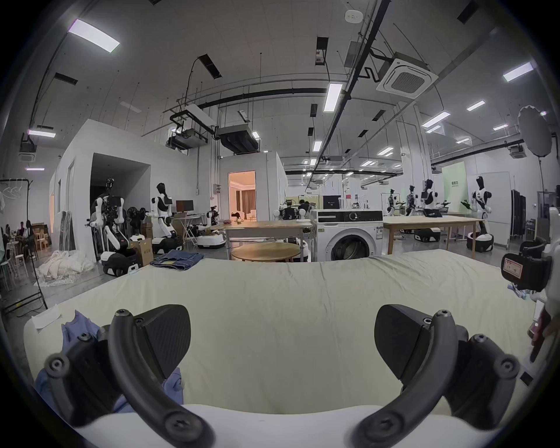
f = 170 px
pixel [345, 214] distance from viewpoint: 1.25 m.
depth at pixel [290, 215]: 2.70 m.
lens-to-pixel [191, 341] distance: 0.29 m.
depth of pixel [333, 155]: 8.43 m.
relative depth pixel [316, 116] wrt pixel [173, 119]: 2.83 m.
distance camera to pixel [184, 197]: 5.14 m.
